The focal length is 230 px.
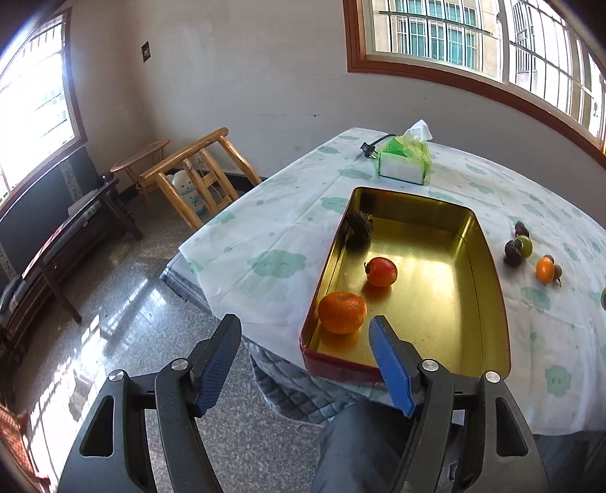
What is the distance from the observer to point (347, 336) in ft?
0.666

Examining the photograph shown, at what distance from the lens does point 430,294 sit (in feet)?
0.748

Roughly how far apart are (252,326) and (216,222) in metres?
0.201

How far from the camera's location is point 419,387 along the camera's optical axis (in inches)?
2.50

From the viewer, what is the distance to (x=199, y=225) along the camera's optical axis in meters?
0.615

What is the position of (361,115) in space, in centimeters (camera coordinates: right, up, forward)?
(27.5, 68.6, 95.3)

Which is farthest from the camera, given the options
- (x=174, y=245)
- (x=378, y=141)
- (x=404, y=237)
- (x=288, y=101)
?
(x=174, y=245)

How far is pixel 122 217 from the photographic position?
1.296 m

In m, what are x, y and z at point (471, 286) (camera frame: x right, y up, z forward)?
(0.202, -0.035, 0.227)

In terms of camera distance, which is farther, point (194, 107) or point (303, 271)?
point (194, 107)

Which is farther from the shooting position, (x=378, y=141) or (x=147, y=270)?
(x=147, y=270)

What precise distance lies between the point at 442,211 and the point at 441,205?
11 millimetres

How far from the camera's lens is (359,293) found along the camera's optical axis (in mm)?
239

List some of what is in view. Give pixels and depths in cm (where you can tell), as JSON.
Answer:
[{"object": "mandarin", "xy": [342, 312], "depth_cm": 18.0}, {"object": "red tomato", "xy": [381, 271], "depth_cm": 22.6}, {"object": "wooden chair", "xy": [197, 171]}, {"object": "dark wrinkled fruit", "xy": [359, 226], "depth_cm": 27.5}, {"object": "black plug", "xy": [369, 149], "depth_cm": 48.4}, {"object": "green tissue pack", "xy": [405, 161], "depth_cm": 38.6}]

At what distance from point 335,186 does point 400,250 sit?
187 mm

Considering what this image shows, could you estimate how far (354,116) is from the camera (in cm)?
97.3

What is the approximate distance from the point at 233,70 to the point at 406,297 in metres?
1.552

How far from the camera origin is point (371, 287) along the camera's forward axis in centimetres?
24.3
